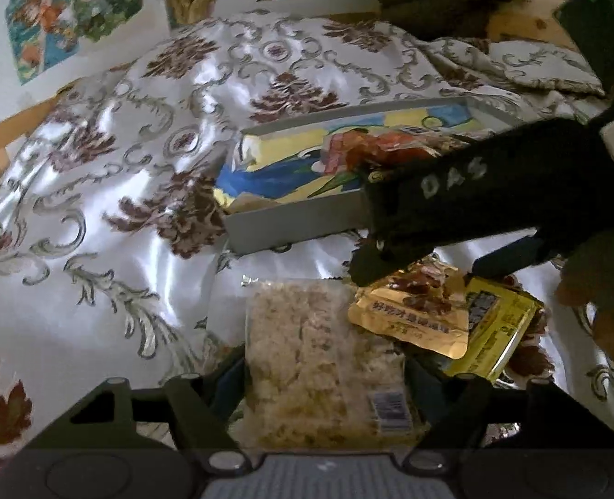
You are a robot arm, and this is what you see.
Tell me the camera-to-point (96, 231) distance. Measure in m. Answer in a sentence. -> The estimated depth of point (96, 231) from the camera is 0.262 metres.
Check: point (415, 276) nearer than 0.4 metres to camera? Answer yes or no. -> Yes.
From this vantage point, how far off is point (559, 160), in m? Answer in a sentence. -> Seen from the camera, point (559, 160) lies at a depth of 0.073 metres.
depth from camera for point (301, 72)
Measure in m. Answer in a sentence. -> The range from the camera to point (301, 72) is 0.579 metres.
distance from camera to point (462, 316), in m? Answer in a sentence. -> The depth of point (462, 316) is 0.166 metres.
